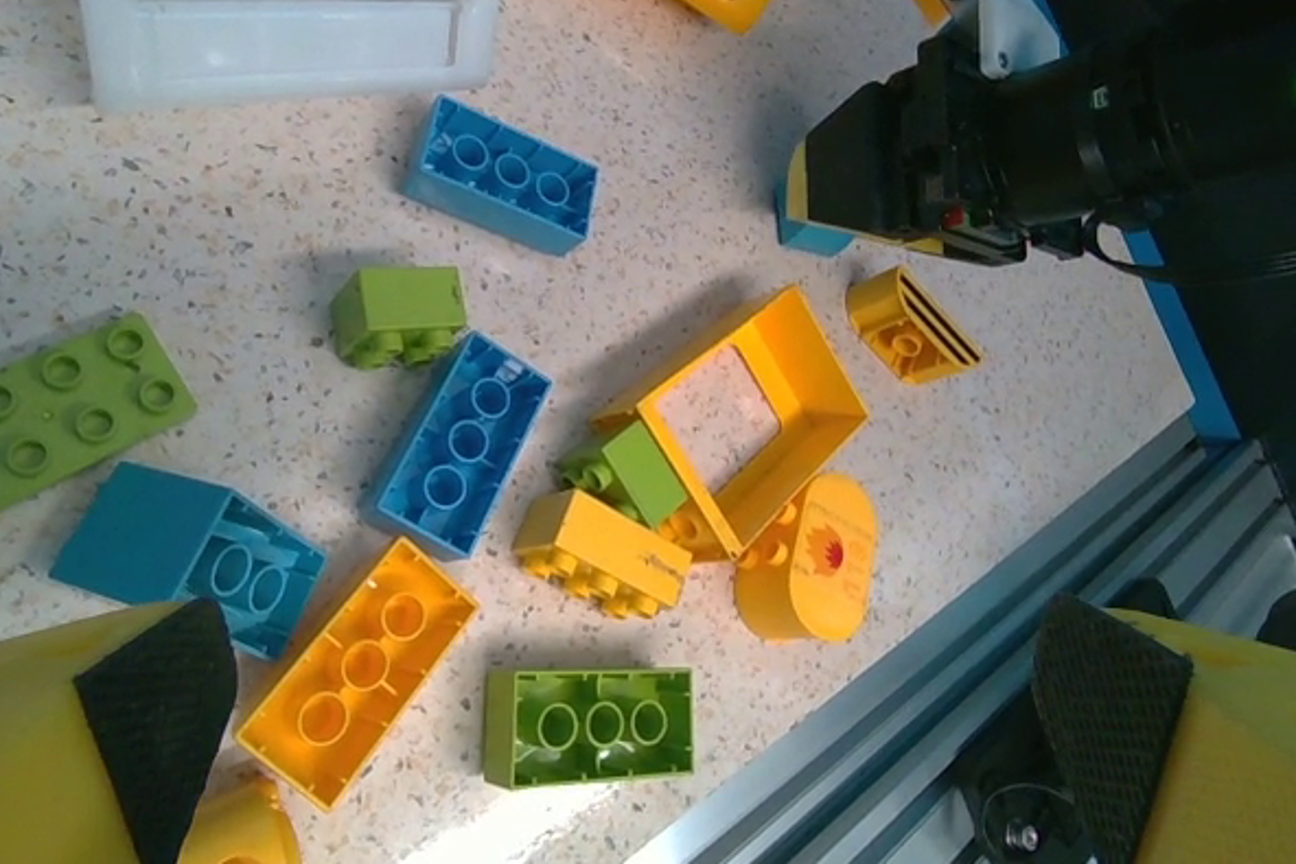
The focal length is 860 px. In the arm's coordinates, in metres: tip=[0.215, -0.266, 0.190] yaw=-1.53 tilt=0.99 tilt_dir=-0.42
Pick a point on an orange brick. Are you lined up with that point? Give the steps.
Orange brick: pixel (357, 672)
Where the gripper would land if it went straight down: (288, 658)
Gap right in the image ≈ 0.018 m
Gap up in the image ≈ -0.003 m
Image right, in the arm's axes = (cos(yaw), sin(yaw)) = (cos(-1.53), sin(-1.53)) = (0.041, -0.999)
Image up, in the arm's axes = (-sin(yaw), cos(yaw)) = (0.999, 0.041)
Move = gap right * image right + gap up * image up = 0.018 * (0.041, -0.999) + (-0.003) * (0.999, 0.041) = (-0.002, -0.018) m
Goal = tip + move = (0.215, -0.266) + (-0.002, -0.018) = (0.213, -0.284) m
Length of the move = sqrt((-0.002)^2 + (-0.018)^2) = 0.018 m
Lined up (within 0.02 m)? 0.018 < 0.02, so yes
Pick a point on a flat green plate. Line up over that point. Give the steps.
Flat green plate: pixel (44, 416)
Where the gripper would land if it went straight down: (288, 658)
Gap right in the image ≈ -0.067 m
Gap up in the image ≈ 0.056 m
Image right, in the arm's axes = (cos(yaw), sin(yaw)) = (cos(-1.53), sin(-1.53)) = (0.041, -0.999)
Image up, in the arm's axes = (-sin(yaw), cos(yaw)) = (0.999, 0.041)
Move = gap right * image right + gap up * image up = -0.067 * (0.041, -0.999) + 0.056 * (0.999, 0.041) = (0.053, 0.069) m
Goal = tip + move = (0.215, -0.266) + (0.053, 0.069) = (0.268, -0.197) m
Length of the move = sqrt(0.053^2 + 0.069^2) = 0.087 m
Lined up before moving (within 0.02 m)? 0.087 >= 0.02, so no
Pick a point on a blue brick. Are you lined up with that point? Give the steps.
Blue brick: pixel (458, 445)
Where the gripper would land if it went straight down: (288, 658)
Gap right in the image ≈ 0.043 m
Gap up in the image ≈ 0.063 m
Image right, in the arm's axes = (cos(yaw), sin(yaw)) = (cos(-1.53), sin(-1.53)) = (0.041, -0.999)
Image up, in the arm's axes = (-sin(yaw), cos(yaw)) = (0.999, 0.041)
Move = gap right * image right + gap up * image up = 0.043 * (0.041, -0.999) + 0.063 * (0.999, 0.041) = (0.065, -0.040) m
Goal = tip + move = (0.215, -0.266) + (0.065, -0.040) = (0.280, -0.306) m
Length of the move = sqrt(0.065^2 + (-0.040)^2) = 0.076 m
Lined up (within 0.02 m)? 0.076 >= 0.02, so no
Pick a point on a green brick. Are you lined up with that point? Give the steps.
Green brick: pixel (587, 725)
Where the gripper would land if it went straight down: (288, 658)
Gap right in the image ≈ 0.087 m
Gap up in the image ≈ -0.018 m
Image right, in the arm's axes = (cos(yaw), sin(yaw)) = (cos(-1.53), sin(-1.53)) = (0.041, -0.999)
Image up, in the arm's axes = (-sin(yaw), cos(yaw)) = (0.999, 0.041)
Move = gap right * image right + gap up * image up = 0.087 * (0.041, -0.999) + (-0.018) * (0.999, 0.041) = (-0.014, -0.088) m
Goal = tip + move = (0.215, -0.266) + (-0.014, -0.088) = (0.201, -0.354) m
Length of the move = sqrt((-0.014)^2 + (-0.088)^2) = 0.089 m
Lined up (within 0.02 m)? 0.089 >= 0.02, so no
